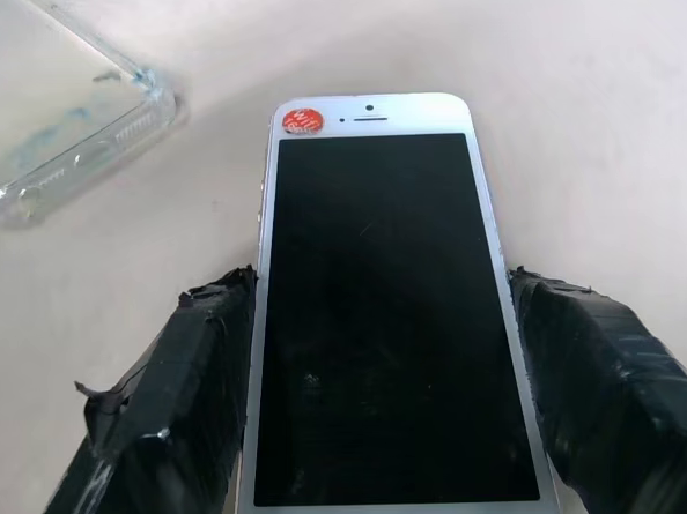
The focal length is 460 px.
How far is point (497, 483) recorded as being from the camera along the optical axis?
0.255 feet

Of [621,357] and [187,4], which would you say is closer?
[621,357]

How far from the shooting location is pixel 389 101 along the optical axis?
129mm

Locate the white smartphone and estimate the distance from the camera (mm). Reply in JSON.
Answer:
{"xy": [376, 207], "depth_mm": 111}

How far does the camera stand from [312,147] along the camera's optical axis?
0.396 ft

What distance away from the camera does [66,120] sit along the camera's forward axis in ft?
0.44

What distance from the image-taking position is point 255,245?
0.11m

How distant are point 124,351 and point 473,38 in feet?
0.47

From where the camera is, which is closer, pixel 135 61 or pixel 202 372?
pixel 202 372

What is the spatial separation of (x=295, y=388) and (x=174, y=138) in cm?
8.4

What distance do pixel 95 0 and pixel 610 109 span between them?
185 millimetres

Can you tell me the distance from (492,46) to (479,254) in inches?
3.47

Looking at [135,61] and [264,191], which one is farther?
[135,61]

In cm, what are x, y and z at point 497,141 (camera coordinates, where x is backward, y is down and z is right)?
(-13.2, -3.4, 4.5)

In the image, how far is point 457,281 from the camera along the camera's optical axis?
10.0 cm

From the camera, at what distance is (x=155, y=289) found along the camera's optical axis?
0.347ft

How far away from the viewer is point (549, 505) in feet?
0.25

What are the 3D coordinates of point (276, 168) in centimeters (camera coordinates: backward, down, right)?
(-11.8, -2.3, -1.7)
